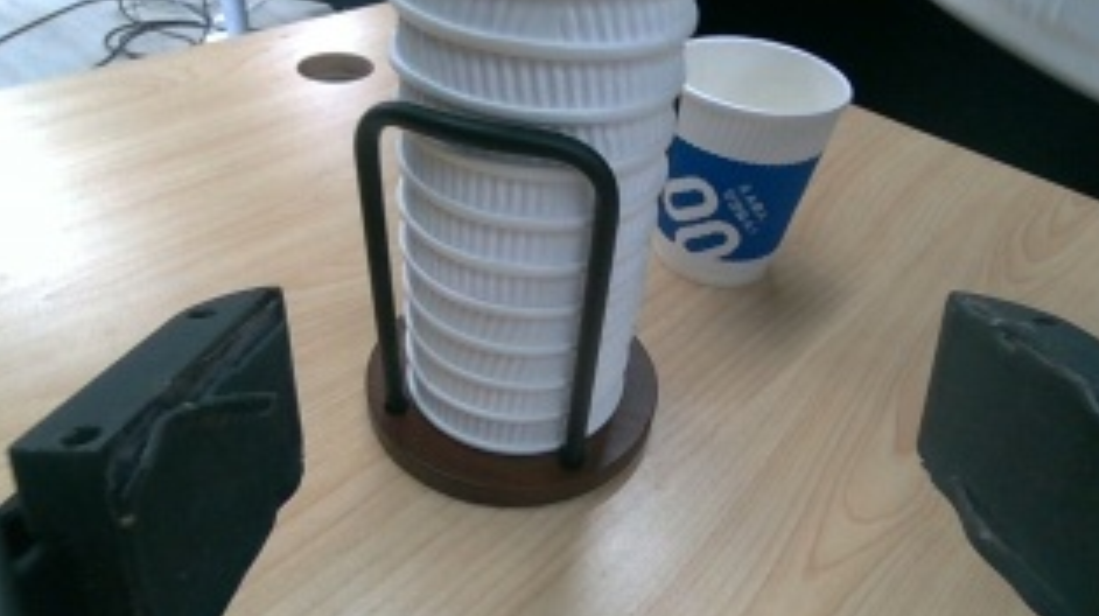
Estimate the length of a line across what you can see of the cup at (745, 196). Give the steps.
Actual span ≈ 11.0 cm
Edges: (730, 284), (773, 43)
Span in pixels = √((773 - 730)² + (284 - 43)²) = 245 px
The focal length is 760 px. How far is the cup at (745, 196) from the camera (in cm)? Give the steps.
Depth = focal length × actual span / span in pixels = 760 × 11.0 / 245 = 34.1 cm
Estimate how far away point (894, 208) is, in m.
0.429
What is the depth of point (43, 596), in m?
0.065
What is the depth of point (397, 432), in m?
0.256
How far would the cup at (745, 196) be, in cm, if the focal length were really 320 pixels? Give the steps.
Depth = focal length × actual span / span in pixels = 320 × 11.0 / 245 = 14.4 cm
